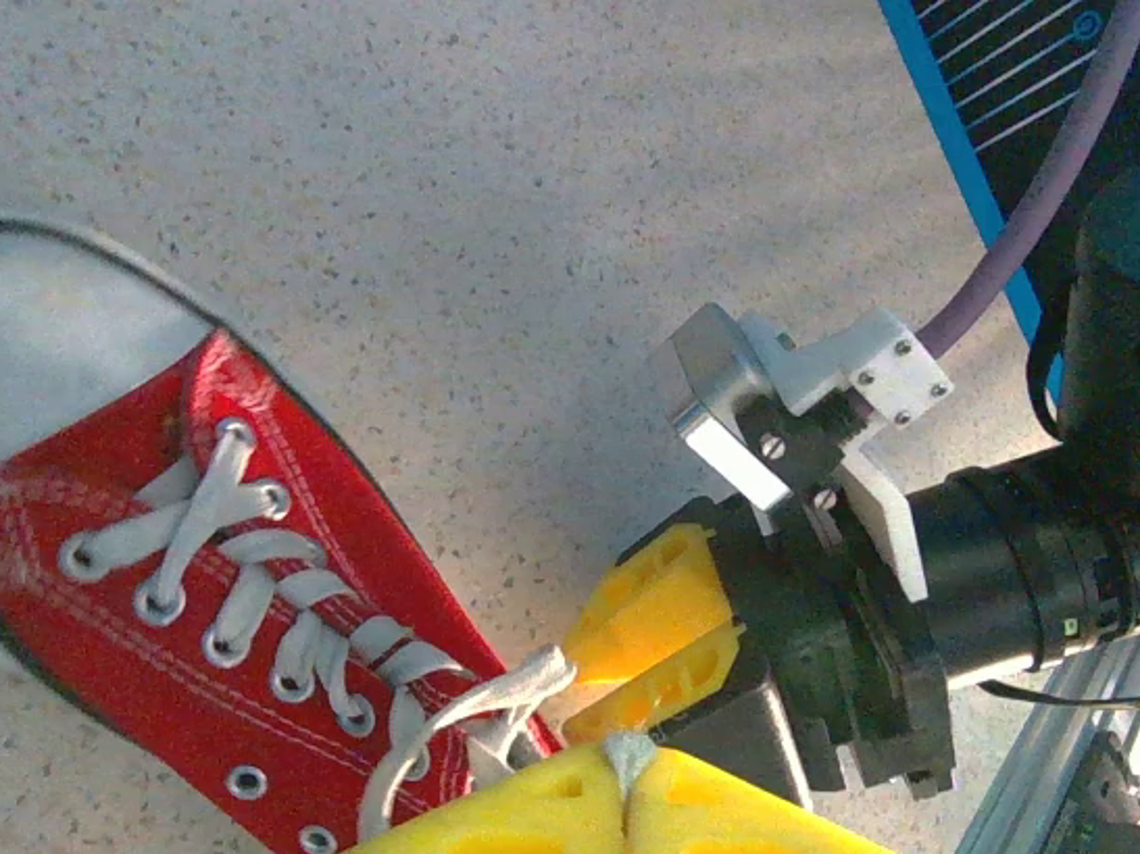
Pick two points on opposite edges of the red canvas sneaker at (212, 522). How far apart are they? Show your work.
Physical span ~ 7.9 cm
Opposite edges: (52, 683), (317, 418)
Apparent span = sqrt((317 - 52)**2 + (683 - 418)**2) = 375 px
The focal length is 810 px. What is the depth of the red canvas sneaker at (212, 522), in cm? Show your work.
Depth = focal length * physical span / apparent span = 810 * 7.9 / 375 = 17.1 cm
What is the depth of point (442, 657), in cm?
20.2
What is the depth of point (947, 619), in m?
0.211
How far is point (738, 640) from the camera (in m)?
0.210
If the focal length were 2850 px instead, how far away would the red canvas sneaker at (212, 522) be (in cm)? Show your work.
Depth = focal length * physical span / apparent span = 2850 * 7.9 / 375 = 60.0 cm
